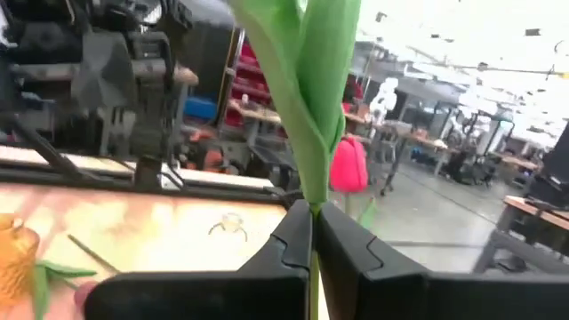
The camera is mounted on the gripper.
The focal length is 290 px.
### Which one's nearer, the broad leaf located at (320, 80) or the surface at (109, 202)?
The broad leaf located at (320, 80)

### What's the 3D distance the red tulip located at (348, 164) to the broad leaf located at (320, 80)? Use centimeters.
~15.1 centimeters

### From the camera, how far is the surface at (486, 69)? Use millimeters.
~4864 millimeters

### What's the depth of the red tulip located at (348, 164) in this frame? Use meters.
~0.231 meters

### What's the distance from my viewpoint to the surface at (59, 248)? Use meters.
~0.436 meters

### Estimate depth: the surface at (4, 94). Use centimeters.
~19.0 centimeters

